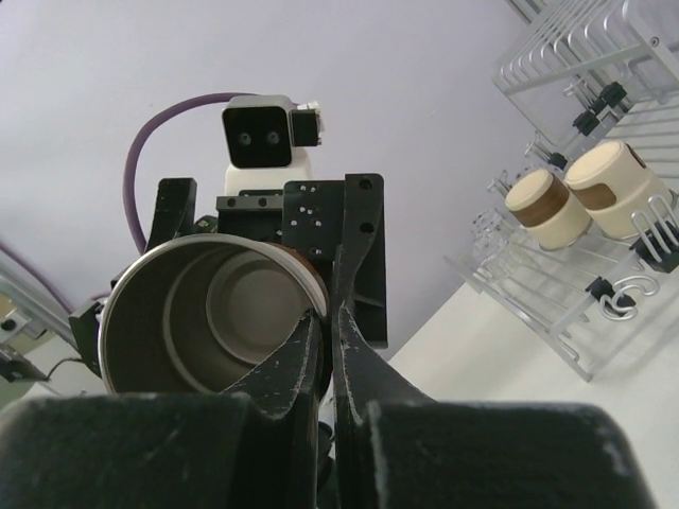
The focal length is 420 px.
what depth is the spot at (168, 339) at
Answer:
16.8 cm, roughly.
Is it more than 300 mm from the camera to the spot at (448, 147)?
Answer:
Yes
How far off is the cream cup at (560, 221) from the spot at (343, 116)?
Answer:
42.2 cm or so.
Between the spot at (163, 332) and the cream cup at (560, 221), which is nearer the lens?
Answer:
Closer: the spot at (163, 332)
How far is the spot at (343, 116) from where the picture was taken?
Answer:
75.7 cm.
